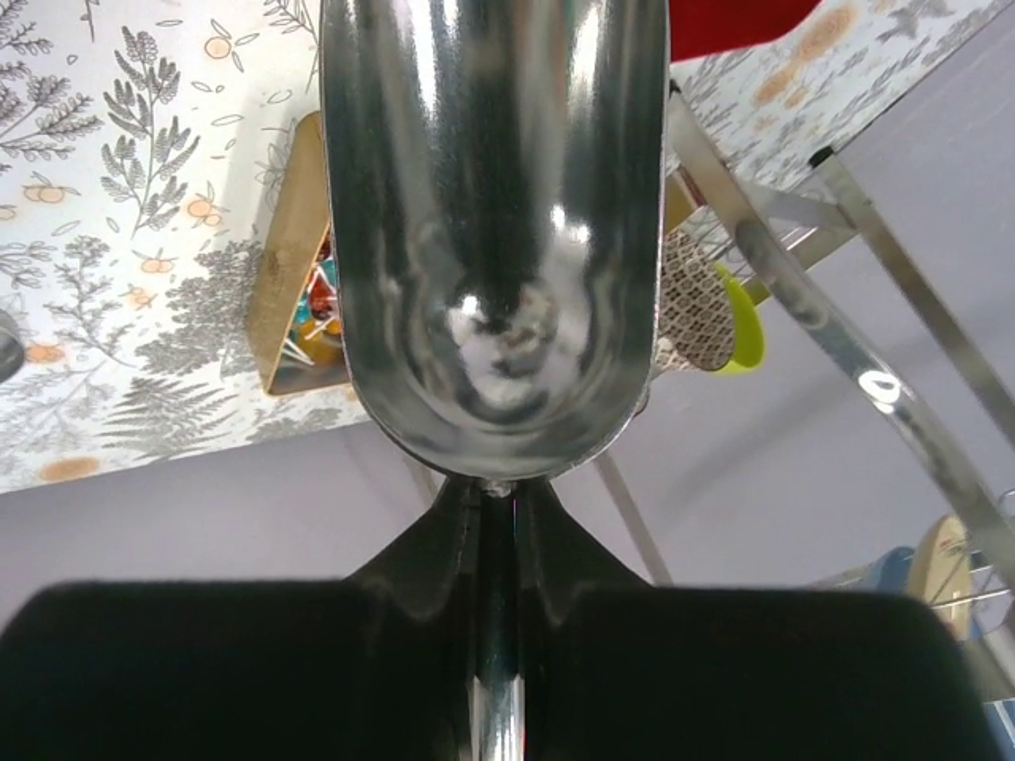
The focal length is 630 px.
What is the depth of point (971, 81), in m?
0.512
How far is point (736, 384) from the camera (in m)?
0.735
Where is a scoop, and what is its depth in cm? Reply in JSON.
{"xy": [495, 126], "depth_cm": 10.5}
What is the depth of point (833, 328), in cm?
33.6
